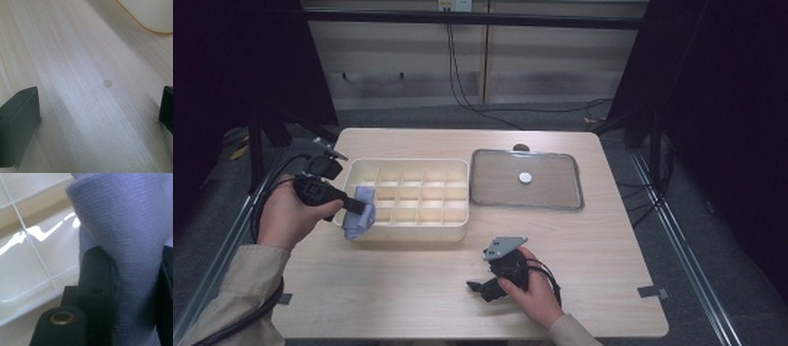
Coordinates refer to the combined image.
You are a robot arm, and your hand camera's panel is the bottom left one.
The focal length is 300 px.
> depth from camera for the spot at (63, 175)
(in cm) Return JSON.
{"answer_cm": 25.6}
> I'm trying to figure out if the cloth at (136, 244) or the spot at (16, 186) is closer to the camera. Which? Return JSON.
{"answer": "cloth at (136, 244)"}
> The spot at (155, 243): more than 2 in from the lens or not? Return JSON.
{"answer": true}
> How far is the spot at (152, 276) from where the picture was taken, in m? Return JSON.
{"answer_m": 0.091}
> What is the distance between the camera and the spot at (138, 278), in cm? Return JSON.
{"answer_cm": 9.0}
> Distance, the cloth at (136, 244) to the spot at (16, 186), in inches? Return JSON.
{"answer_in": 7.3}
